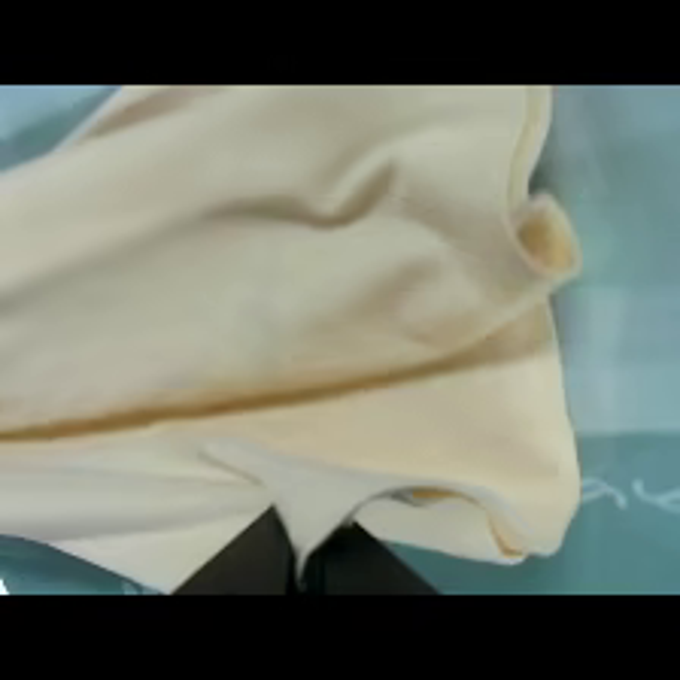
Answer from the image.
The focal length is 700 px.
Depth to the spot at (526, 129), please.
8.4 inches
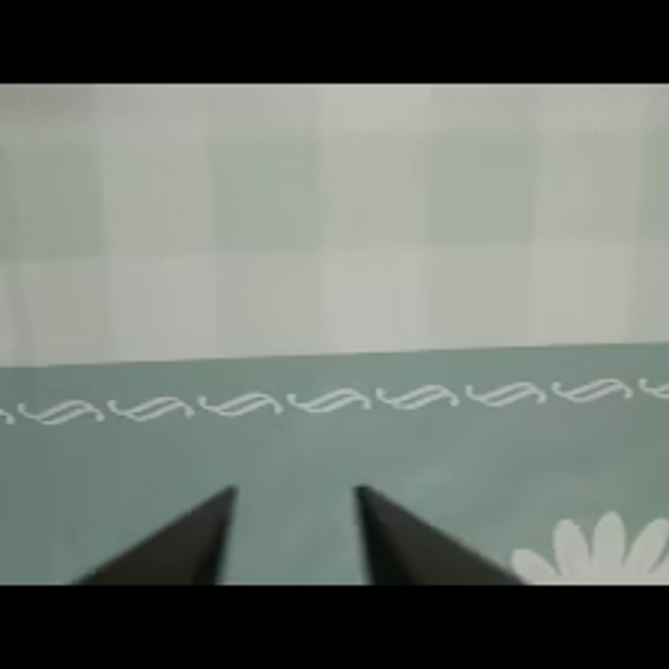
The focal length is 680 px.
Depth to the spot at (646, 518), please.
12.3 inches
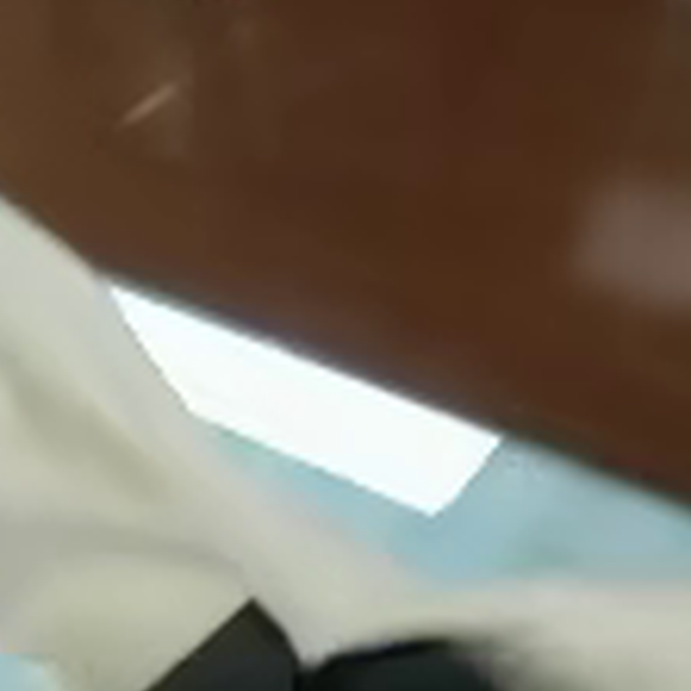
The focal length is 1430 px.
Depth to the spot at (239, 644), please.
6.7 inches
